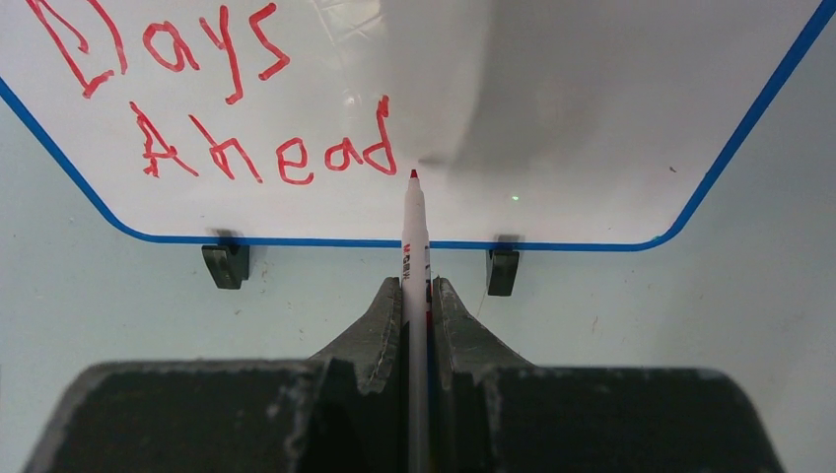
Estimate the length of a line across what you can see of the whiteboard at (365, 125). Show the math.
Actual size ≈ 29.1 cm
Edge pixels: (27, 125), (752, 125)
Size in pixels = 752 - 27 = 725 px
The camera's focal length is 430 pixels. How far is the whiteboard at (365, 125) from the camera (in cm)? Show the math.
Distance = focal length × actual size / size in pixels = 430 × 29.1 / 725 = 17.3 cm
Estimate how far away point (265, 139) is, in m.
0.176
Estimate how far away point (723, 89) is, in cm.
15.1
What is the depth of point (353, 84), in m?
0.155
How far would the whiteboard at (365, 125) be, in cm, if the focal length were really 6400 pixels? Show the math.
Distance = focal length × actual size / size in pixels = 6400 × 29.1 / 725 = 256.9 cm
